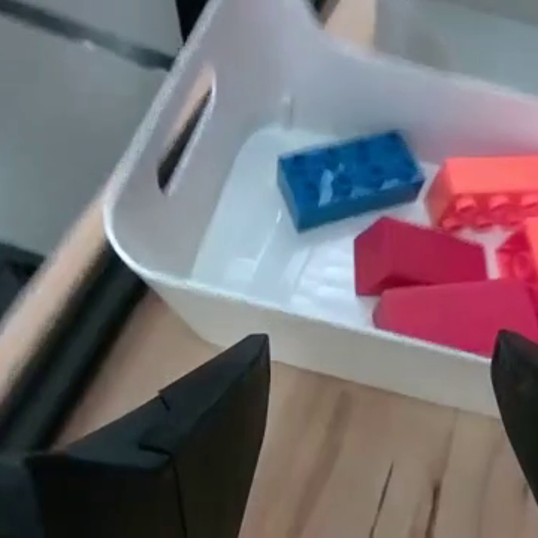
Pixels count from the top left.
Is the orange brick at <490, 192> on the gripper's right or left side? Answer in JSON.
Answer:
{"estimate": "right"}
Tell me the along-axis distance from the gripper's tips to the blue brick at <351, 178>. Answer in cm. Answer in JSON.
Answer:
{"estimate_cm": 13.1}
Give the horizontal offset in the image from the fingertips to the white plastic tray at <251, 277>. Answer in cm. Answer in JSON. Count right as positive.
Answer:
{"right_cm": -4.8}
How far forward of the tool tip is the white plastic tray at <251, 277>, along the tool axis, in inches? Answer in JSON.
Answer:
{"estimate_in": 4.4}
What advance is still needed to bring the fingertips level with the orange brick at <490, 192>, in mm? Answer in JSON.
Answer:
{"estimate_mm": 121}
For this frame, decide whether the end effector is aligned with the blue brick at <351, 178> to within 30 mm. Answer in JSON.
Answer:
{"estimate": true}
